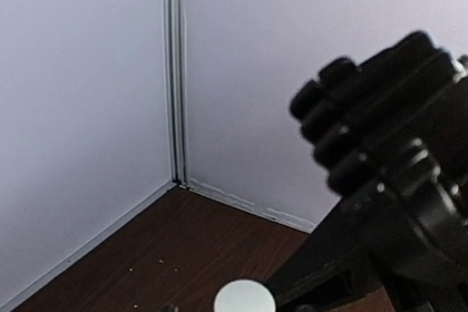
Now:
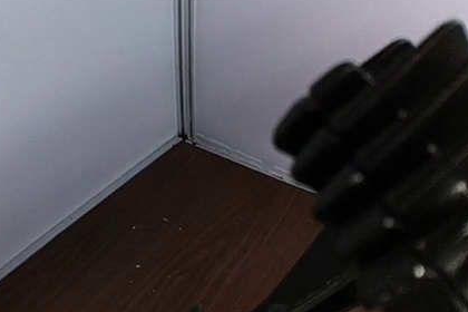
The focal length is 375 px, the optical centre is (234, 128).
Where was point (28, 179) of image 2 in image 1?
[27, 222]
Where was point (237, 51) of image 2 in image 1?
[227, 98]
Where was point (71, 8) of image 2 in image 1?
[68, 58]
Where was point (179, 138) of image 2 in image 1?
[174, 184]
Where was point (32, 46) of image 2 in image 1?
[31, 94]
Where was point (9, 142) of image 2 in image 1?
[9, 185]
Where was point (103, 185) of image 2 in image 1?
[100, 229]
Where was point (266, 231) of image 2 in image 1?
[261, 269]
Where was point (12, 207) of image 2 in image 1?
[12, 249]
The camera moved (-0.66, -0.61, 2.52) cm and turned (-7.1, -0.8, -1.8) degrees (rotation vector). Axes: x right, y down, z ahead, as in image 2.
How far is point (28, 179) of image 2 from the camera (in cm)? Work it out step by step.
Same point in image 1: (27, 222)
Lens distortion: too large to triangulate
Estimated depth ~ 56.2 cm
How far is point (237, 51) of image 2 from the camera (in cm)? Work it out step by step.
Same point in image 1: (227, 98)
Lens distortion: small
Without the rotation = (227, 98) rotated by (7.1, 0.8, 1.8) degrees = (234, 50)
Shift in x = 234 - 237 = -3 px, too small to triangulate
Estimated depth ~ 74.8 cm
